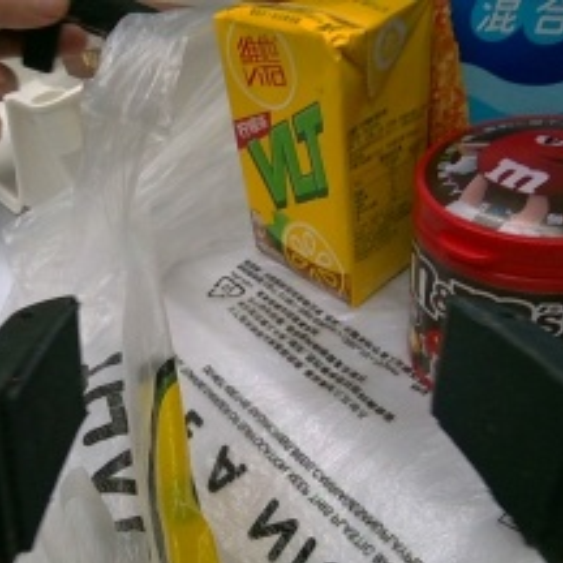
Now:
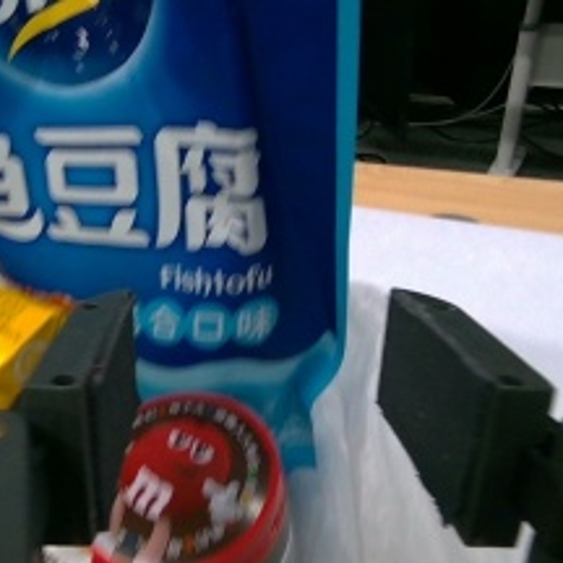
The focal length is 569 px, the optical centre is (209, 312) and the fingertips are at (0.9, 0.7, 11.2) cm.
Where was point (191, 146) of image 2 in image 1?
out of view
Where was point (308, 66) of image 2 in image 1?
out of view
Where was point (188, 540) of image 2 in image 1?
out of view
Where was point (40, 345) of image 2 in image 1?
[402, 27]
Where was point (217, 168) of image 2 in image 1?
out of view
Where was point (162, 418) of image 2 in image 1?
[522, 128]
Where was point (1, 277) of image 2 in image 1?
out of view
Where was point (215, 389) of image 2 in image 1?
out of view
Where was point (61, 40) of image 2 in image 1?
out of view
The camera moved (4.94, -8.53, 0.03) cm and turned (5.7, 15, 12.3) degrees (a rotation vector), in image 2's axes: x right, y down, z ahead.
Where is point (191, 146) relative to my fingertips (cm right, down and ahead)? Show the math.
Match in image 1: out of view, so can't triangulate
Depth ≈ 15.5 cm
Right of the camera = (x - centre x) · depth / focal length = (191 - 209) · 15.5 / 569 = -0.5 cm
Down from the camera = (y - centre y) · depth / focal length = (146 - 312) · 15.5 / 569 = -4.5 cm
Offset = (right, down, depth) - fingertips = (-0.5, -4.5, 15.5) - (0.9, 0.7, 11.2) = (-1.4, -5.2, 4.3) cm
Would the fingertips close on that exact spot? no
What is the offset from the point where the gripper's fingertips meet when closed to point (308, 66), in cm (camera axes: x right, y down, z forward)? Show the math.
Match in image 1: out of view, so can't triangulate
Depth ≈ 13.2 cm
Right of the camera = (x - centre x) · depth / focal length = (308 - 209) · 13.2 / 569 = 2.3 cm
Down from the camera = (y - centre y) · depth / focal length = (66 - 312) · 13.2 / 569 = -5.7 cm
Offset = (right, down, depth) - fingertips = (2.3, -5.7, 13.2) - (0.9, 0.7, 11.2) = (1.4, -6.4, 2.0) cm
Would the fingertips close on that exact spot? no
